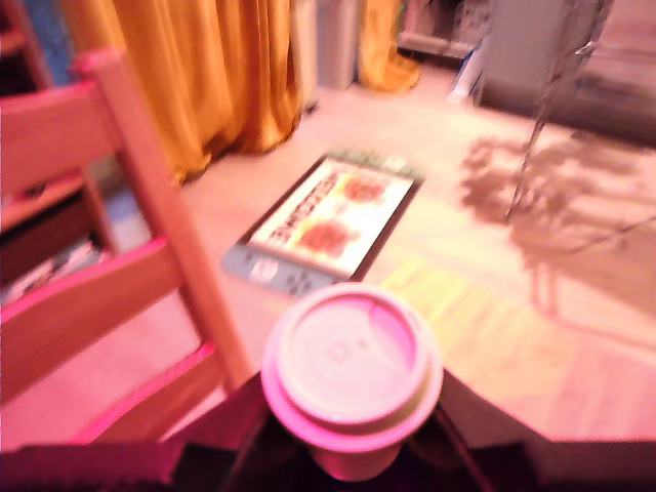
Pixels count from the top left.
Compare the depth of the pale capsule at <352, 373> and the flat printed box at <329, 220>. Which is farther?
The flat printed box
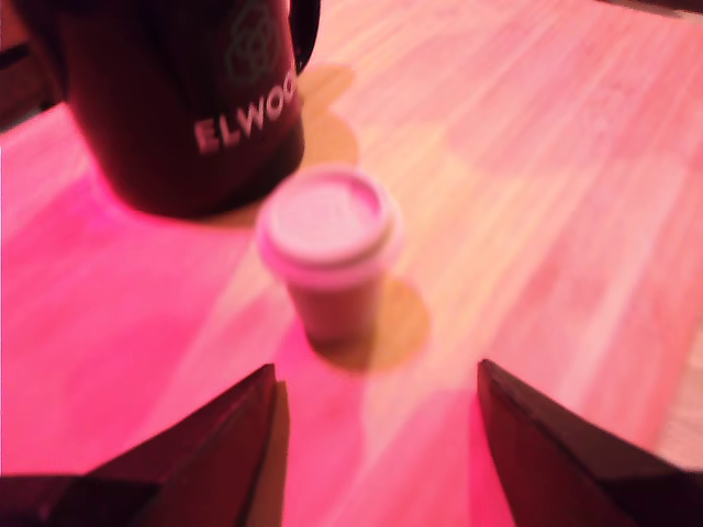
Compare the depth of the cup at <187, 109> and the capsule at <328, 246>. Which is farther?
The cup
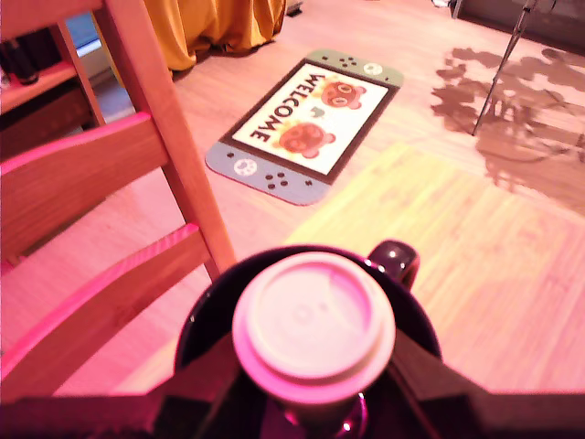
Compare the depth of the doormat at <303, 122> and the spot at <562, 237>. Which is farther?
The doormat at <303, 122>
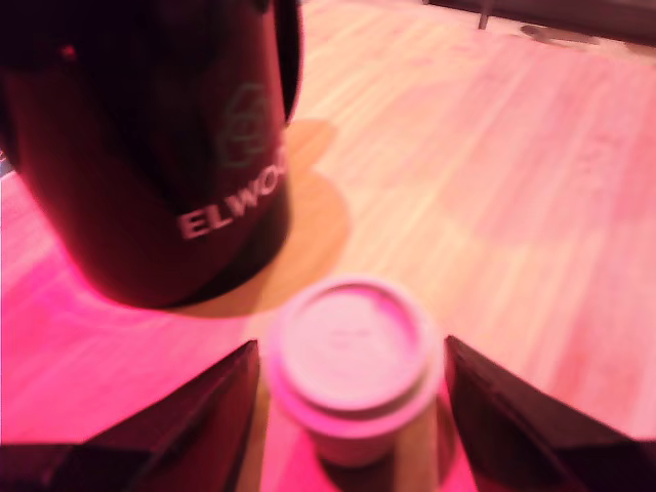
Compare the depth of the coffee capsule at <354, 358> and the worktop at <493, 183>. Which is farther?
The worktop
